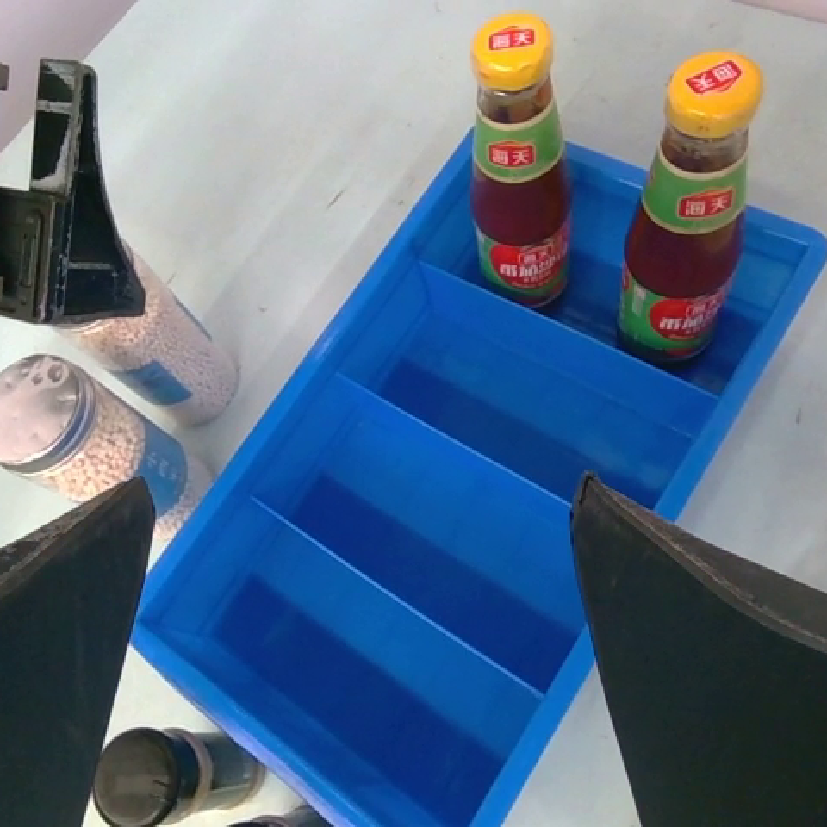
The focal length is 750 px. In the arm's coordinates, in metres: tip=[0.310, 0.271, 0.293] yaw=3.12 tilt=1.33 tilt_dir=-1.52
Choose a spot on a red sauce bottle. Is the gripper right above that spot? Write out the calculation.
Red sauce bottle: at (519, 171)
Where the gripper would land: (494, 655)
Error right in the picture ≈ 0.039 m
Error up in the picture ≈ 0.199 m
Picture right, in the arm's axes = (cos(yaw), sin(yaw)) = (cos(3.12), sin(3.12)) = (-1.000, 0.022)
Picture up, in the arm's axes = (-sin(yaw), cos(yaw)) = (-0.022, -1.000)
Move = error right × picture right + error up × picture up = 0.039 × (-1.000, 0.022) + 0.199 × (-0.022, -1.000) = (-0.043, -0.198) m
Goal = tip + move = (0.310, 0.271) + (-0.043, -0.198) = (0.267, 0.073) m
Length of the move = √((-0.043)² + (-0.198)²) = 0.203 m
Lined up (within 0.02 m)? 0.203 ≥ 0.02, so no
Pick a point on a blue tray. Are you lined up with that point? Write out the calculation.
Blue tray: at (362, 628)
Where the gripper would land: (494, 655)
Error right in the picture ≈ -0.072 m
Error up in the picture ≈ 0.016 m
Picture right, in the arm's axes = (cos(yaw), sin(yaw)) = (cos(3.12), sin(3.12)) = (-1.000, 0.022)
Picture up, in the arm's axes = (-sin(yaw), cos(yaw)) = (-0.022, -1.000)
Move = error right × picture right + error up × picture up = -0.072 × (-1.000, 0.022) + 0.016 × (-0.022, -1.000) = (0.072, -0.018) m
Goal = tip + move = (0.310, 0.271) + (0.072, -0.018) = (0.382, 0.253) m
Length of the move = √(0.072² + (-0.018)²) = 0.074 m
Lined up (within 0.02 m)? 0.074 ≥ 0.02, so no
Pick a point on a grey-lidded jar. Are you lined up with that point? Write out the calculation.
Grey-lidded jar: at (62, 435)
Where the gripper would land: (494, 655)
Error right in the picture ≈ -0.175 m
Error up in the picture ≈ 0.084 m
Picture right, in the arm's axes = (cos(yaw), sin(yaw)) = (cos(3.12), sin(3.12)) = (-1.000, 0.022)
Picture up, in the arm's axes = (-sin(yaw), cos(yaw)) = (-0.022, -1.000)
Move = error right × picture right + error up × picture up = -0.175 × (-1.000, 0.022) + 0.084 × (-0.022, -1.000) = (0.173, -0.088) m
Goal = tip + move = (0.310, 0.271) + (0.173, -0.088) = (0.483, 0.183) m
Length of the move = √(0.173² + (-0.088)²) = 0.194 m
Lined up (within 0.02 m)? 0.194 ≥ 0.02, so no
